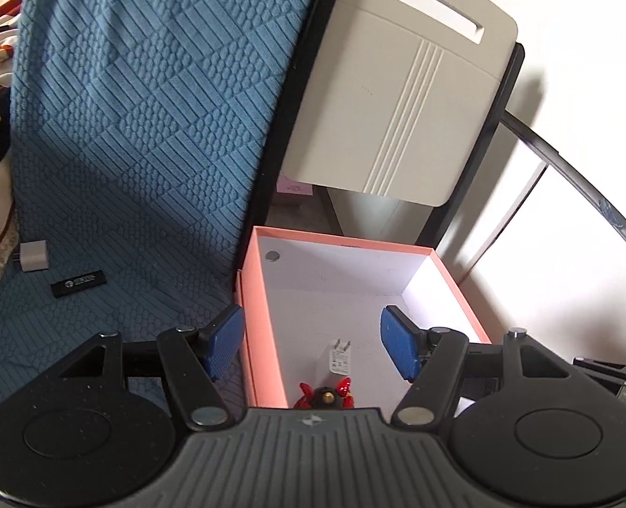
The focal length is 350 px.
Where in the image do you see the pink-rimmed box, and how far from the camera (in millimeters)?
[263,311], 369 millimeters

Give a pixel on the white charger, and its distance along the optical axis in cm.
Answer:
[339,356], 42.5 cm

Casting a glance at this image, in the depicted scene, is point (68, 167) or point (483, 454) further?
point (68, 167)

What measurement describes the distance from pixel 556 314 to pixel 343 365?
0.375 metres

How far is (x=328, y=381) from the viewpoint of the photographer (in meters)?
0.418

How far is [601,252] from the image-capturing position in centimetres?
41.3

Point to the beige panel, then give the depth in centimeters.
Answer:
(408, 92), 42.4 centimeters

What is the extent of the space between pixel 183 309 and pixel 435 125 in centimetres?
43.8

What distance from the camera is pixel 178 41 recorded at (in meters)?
0.324

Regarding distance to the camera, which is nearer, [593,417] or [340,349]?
[593,417]

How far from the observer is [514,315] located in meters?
0.563

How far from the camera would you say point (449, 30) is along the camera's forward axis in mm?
381

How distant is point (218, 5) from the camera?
0.308 meters

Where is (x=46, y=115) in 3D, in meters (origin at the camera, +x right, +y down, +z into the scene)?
(-0.337, -0.169, 0.326)

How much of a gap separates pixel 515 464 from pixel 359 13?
43.4 centimetres

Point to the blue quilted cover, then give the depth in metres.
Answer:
(137,125), 0.372 metres

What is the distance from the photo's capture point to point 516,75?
43.9 cm

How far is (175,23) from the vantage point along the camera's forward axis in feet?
1.015

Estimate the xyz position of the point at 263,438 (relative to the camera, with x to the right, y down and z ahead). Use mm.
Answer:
(-9, 33, 58)

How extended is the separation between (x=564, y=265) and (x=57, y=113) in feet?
2.539

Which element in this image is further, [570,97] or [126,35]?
[570,97]
